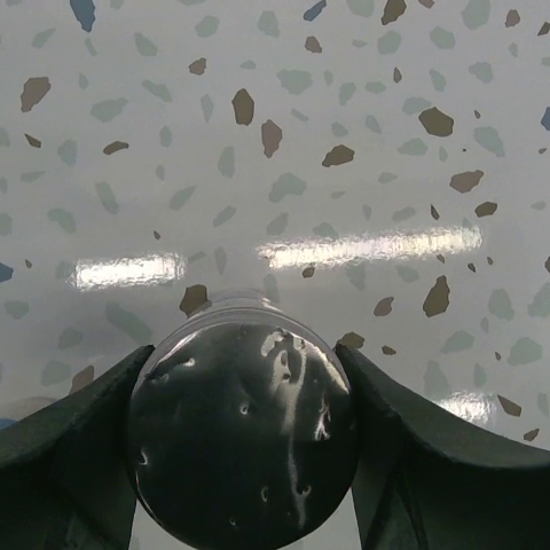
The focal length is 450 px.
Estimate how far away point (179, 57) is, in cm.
25.0
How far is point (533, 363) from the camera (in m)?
0.26
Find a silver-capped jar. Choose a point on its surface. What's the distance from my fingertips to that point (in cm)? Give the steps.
Where the fingertips would meet: at (249, 352), depth ≈ 14.8 cm
Silver-capped jar: at (241, 441), depth ≈ 10.2 cm
Ahead = object depth − fingertip depth = 10.2 − 14.8 = -4.6 cm
Right of the fingertips ≈ 0.1 cm
Down from the fingertips ≈ 1.3 cm
Distance = √(ahead² + right² + down²) = √((-4.6)² + 0.1² + 1.3²) = 4.8 cm
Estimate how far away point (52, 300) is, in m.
0.25
